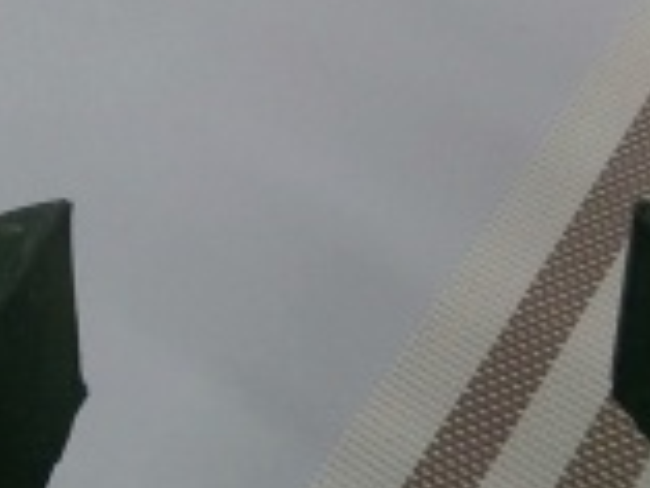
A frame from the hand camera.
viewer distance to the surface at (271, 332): 18.4 cm
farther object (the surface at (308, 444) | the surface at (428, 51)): the surface at (428, 51)
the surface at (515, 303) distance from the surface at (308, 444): 5.0 cm
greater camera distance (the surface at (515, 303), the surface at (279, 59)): the surface at (279, 59)
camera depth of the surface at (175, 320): 18.7 cm
